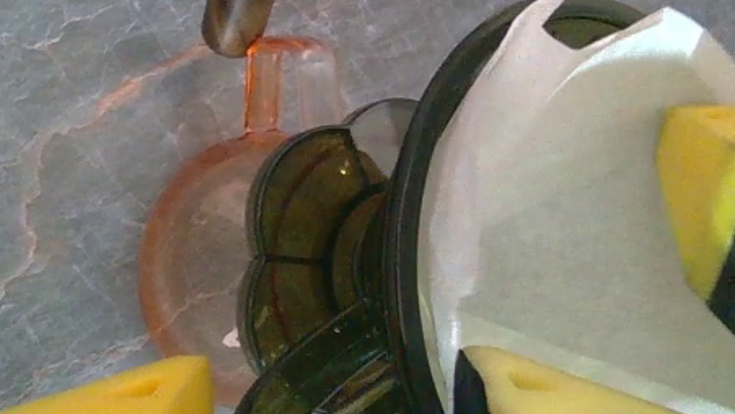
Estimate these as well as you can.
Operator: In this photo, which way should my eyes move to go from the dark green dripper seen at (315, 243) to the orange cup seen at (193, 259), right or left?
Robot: left
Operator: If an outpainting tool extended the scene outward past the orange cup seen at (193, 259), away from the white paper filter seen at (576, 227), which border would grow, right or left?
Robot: left
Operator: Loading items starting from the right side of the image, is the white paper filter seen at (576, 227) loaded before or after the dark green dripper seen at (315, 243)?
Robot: before
